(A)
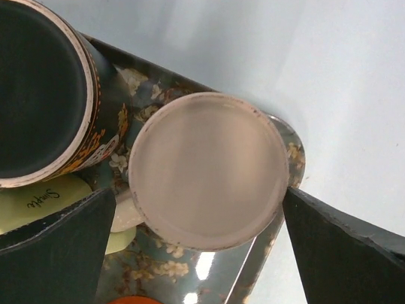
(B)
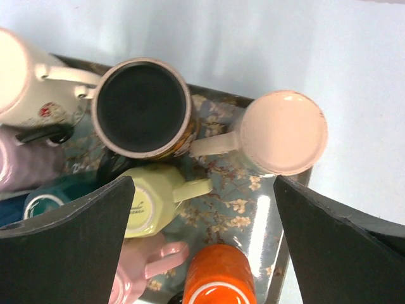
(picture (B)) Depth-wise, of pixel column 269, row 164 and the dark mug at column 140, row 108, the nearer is pixel column 269, row 164.
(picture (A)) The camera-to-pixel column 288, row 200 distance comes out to 0.142 meters.
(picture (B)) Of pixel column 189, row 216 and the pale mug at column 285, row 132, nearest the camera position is the pale mug at column 285, row 132.
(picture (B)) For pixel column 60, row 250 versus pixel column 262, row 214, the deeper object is pixel column 262, row 214.
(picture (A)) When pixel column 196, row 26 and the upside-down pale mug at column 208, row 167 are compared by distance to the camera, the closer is the upside-down pale mug at column 208, row 167.
